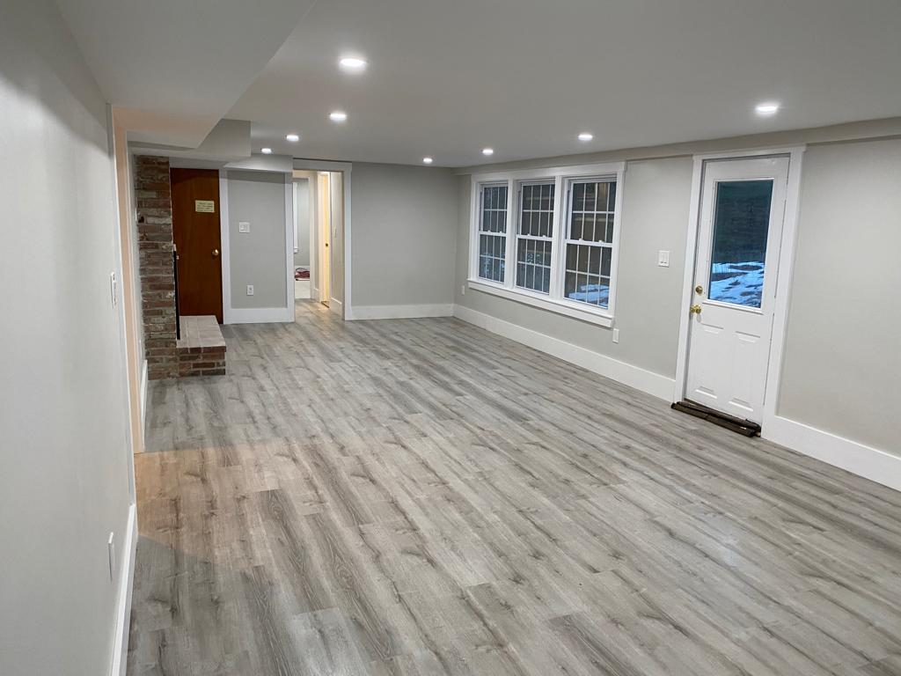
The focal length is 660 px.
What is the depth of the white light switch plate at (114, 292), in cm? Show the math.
Opposite edges: (113, 271), (115, 309)
Real size ≈ 16.3 cm
Size in the image = sqrt((115 - 113)^2 + (309 - 271)^2) = 38 px
Distance = focal length * real size / size in the image = 660 * 16.3 / 38 = 283.1 cm
